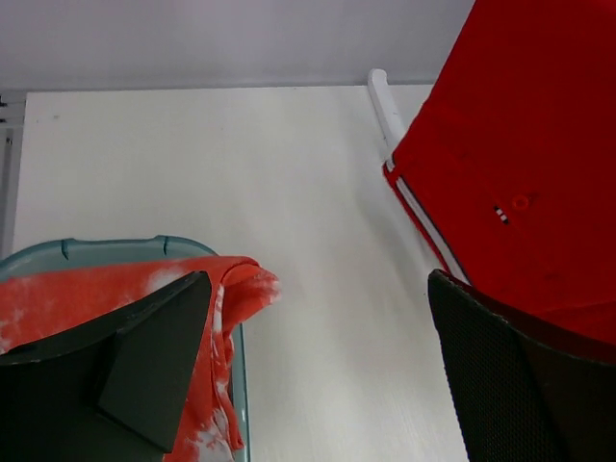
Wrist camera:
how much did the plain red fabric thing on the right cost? can't tell from a photo
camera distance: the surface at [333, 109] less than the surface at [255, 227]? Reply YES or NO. NO
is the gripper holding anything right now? no, its two dark jaws are open and there's nothing gripped between them.
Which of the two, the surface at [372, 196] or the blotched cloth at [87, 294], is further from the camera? The surface at [372, 196].
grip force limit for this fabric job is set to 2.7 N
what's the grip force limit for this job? the grip force limit is 2.7 N.
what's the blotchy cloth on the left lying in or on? it's in a grey-blue container with a rounded rim.
